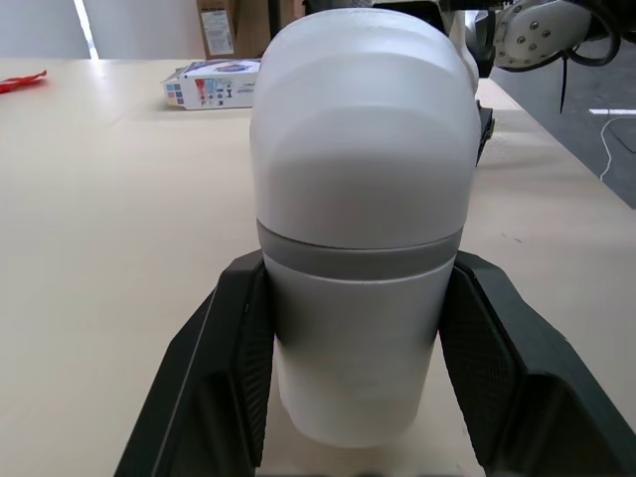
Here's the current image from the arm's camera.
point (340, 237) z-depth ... 6.7 centimeters
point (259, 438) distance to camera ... 7.2 centimeters
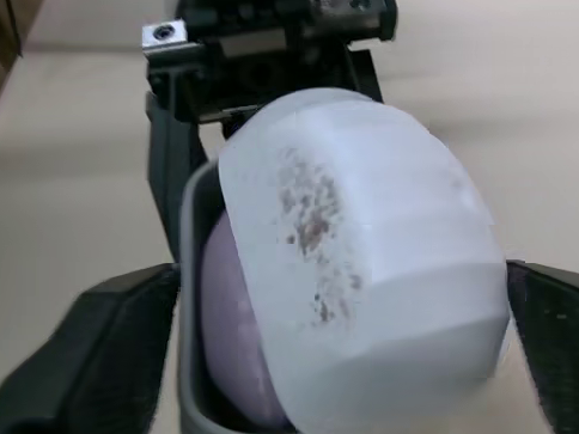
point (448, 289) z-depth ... 8.0 centimeters
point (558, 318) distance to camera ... 7.5 centimeters
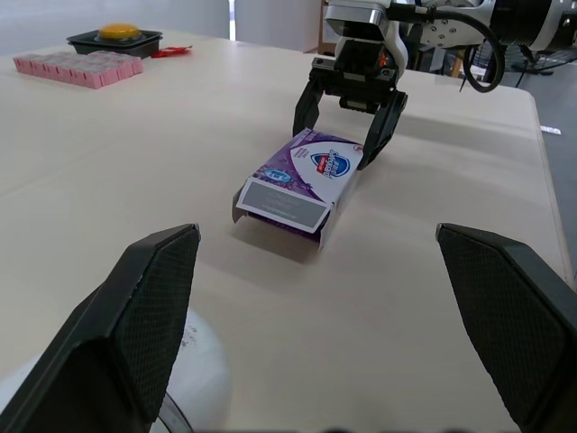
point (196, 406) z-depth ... 12.3 centimeters
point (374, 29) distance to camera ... 25.9 centimeters
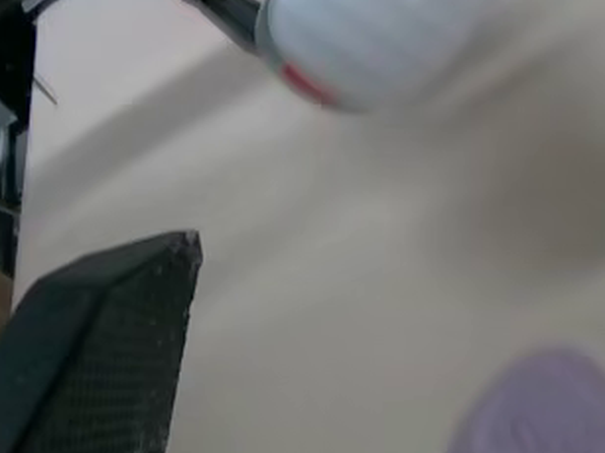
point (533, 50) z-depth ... 33.3 centimeters
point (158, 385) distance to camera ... 8.8 centimeters
